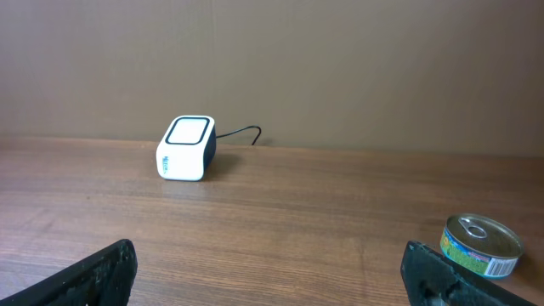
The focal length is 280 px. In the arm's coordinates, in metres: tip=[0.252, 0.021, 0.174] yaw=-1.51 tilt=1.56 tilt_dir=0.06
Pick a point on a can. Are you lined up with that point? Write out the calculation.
Can: at (480, 243)
Spot straight below the gripper: below the picture
Offset right in the picture ≈ 0.234 m
Offset up in the picture ≈ 0.164 m
Picture right, in the arm's axes = (cos(yaw), sin(yaw)) = (cos(-1.51), sin(-1.51)) = (0.061, -0.998)
Picture up, in the arm's axes = (-sin(yaw), cos(yaw)) = (0.998, 0.061)
Move = offset right * picture right + offset up * picture up = 0.234 * (0.061, -0.998) + 0.164 * (0.998, 0.061) = (0.178, -0.224) m
Goal = tip + move = (0.252, 0.021) + (0.178, -0.224) = (0.430, -0.203) m
Distance to move = sqrt(0.178^2 + (-0.224)^2) = 0.286 m
Lined up (within 0.02 m)? 0.286 >= 0.02, so no
